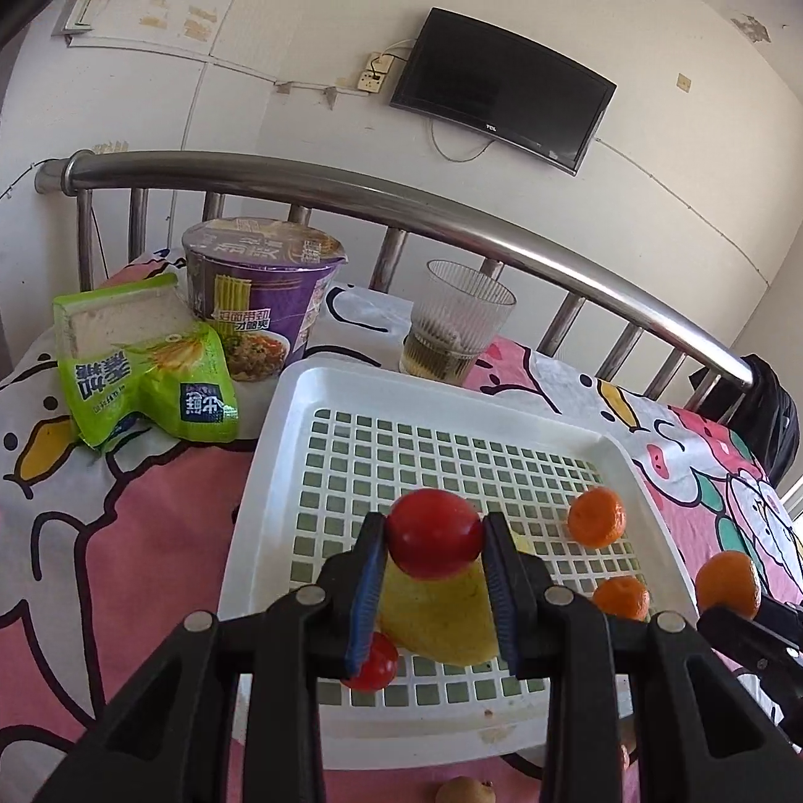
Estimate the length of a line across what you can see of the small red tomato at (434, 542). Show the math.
Actual size: about 2.9 cm
Endpoints: (434, 488), (434, 579)
Size in pixels = 579 - 488 = 91 px
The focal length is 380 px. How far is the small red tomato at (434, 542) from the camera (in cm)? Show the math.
Distance = focal length * actual size / size in pixels = 380 * 2.9 / 91 = 12.1 cm
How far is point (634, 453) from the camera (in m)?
0.412
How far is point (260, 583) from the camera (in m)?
0.148
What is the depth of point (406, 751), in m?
0.108
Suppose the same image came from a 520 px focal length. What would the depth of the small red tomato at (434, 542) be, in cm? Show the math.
Distance = focal length * actual size / size in pixels = 520 * 2.9 / 91 = 16.6 cm
